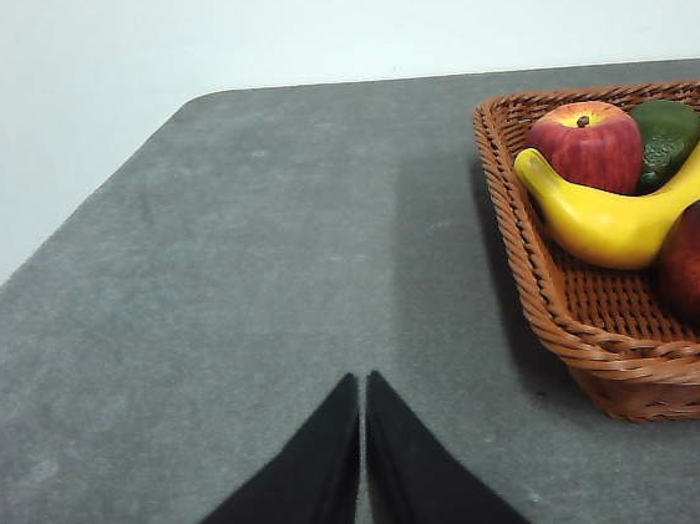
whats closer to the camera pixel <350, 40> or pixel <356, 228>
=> Looking at pixel <350, 40> and pixel <356, 228>, what sits nearer the lens is pixel <356, 228>.
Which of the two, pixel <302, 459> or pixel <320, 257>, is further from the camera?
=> From the camera's viewpoint, the farther of pixel <302, 459> and pixel <320, 257> is pixel <320, 257>.
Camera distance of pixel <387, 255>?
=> The distance between the lens and pixel <387, 255> is 37.3cm.
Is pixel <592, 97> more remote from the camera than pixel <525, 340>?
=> yes
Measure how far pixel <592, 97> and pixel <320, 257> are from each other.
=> Pixel <320, 257> lies at a distance from pixel <592, 97> of about 23.0cm.
